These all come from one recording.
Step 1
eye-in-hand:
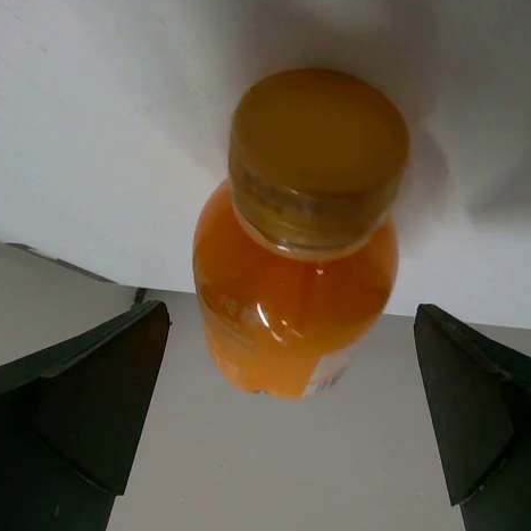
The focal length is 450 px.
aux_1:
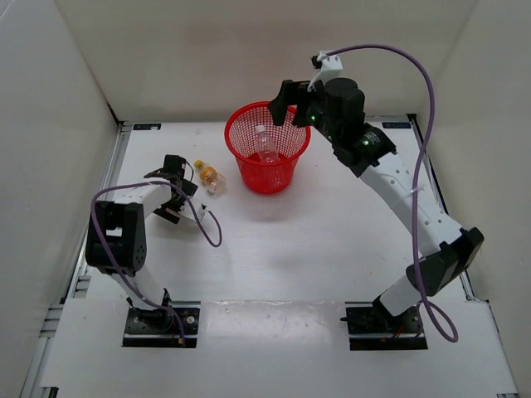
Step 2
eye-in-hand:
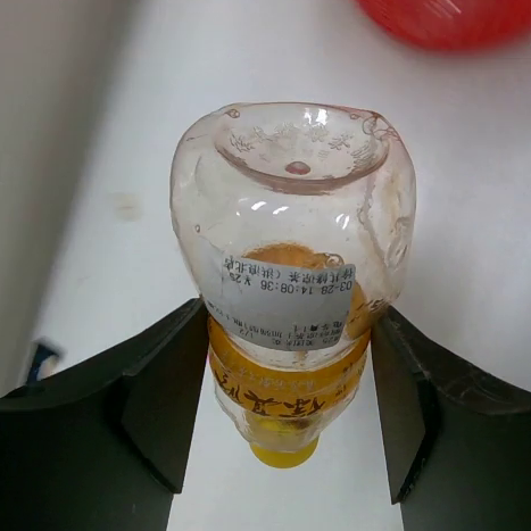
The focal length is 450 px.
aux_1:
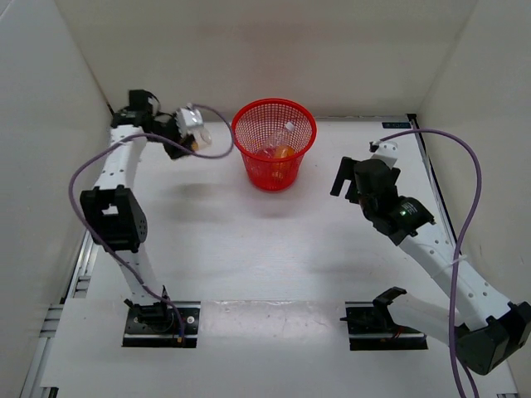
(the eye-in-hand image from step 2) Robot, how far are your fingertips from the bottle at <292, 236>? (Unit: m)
0.047 m
